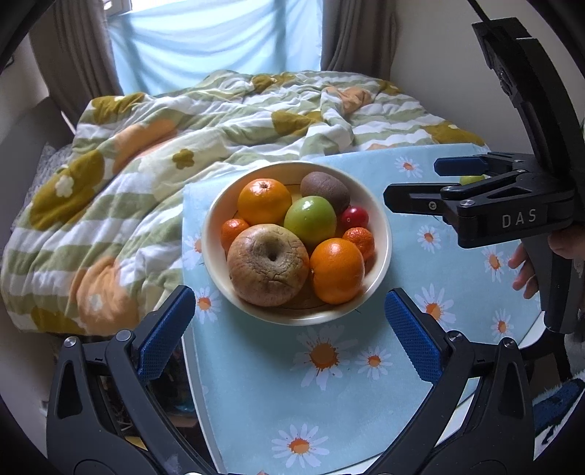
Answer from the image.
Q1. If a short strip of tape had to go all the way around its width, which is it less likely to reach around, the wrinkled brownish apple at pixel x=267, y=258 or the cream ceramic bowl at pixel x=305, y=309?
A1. the cream ceramic bowl

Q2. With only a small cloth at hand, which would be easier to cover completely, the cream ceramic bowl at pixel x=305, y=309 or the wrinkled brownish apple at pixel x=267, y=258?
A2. the wrinkled brownish apple

